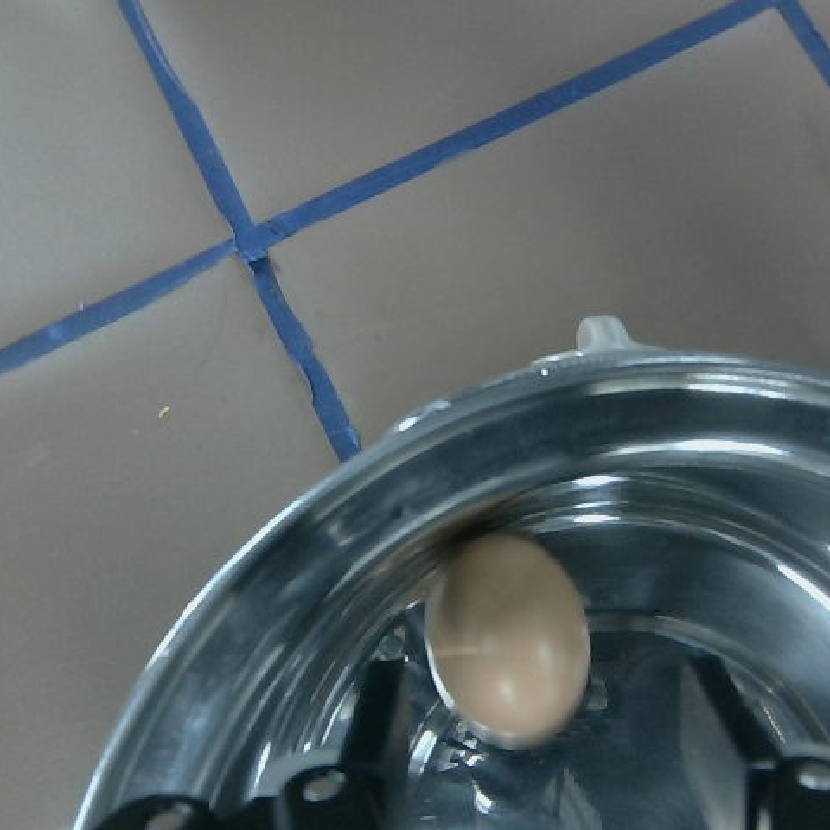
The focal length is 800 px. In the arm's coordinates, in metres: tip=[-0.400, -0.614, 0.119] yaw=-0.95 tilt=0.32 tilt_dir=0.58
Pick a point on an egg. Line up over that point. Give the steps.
Egg: pixel (507, 640)
Going straight down, the gripper lands at: (528, 681)
Offset right in the image ≈ -0.005 m
Offset up in the image ≈ 0.010 m
Image right, in the arm's axes = (cos(yaw), sin(yaw)) = (cos(-0.95), sin(-0.95)) = (0.582, -0.813)
Image up, in the arm's axes = (-sin(yaw), cos(yaw)) = (0.813, 0.582)
Move = offset right × image right + offset up × image up = -0.005 × (0.582, -0.813) + 0.010 × (0.813, 0.582) = (0.005, 0.010) m
Goal = tip + move = (-0.400, -0.614) + (0.005, 0.010) = (-0.395, -0.604) m
Length of the move = √(0.005² + 0.010²) = 0.011 m
Lined up before moving (within 0.02 m)? 0.011 < 0.02, so yes
